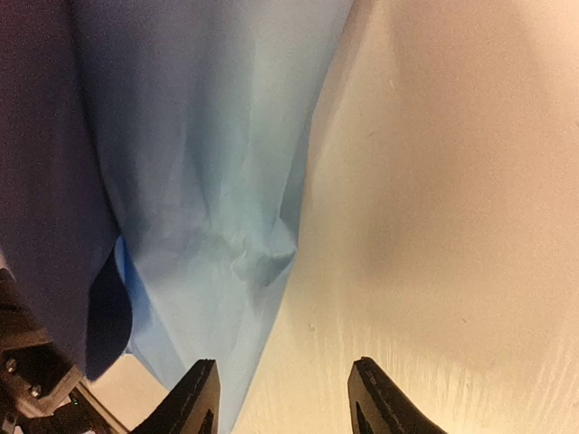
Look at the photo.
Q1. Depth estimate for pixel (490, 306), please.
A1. about 8.6 cm

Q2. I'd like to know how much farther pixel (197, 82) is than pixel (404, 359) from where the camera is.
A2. about 2.9 cm

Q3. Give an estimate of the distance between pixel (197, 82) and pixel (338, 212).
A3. about 9.0 cm

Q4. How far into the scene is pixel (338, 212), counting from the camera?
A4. about 11.3 cm

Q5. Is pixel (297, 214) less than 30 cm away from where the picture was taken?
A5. yes

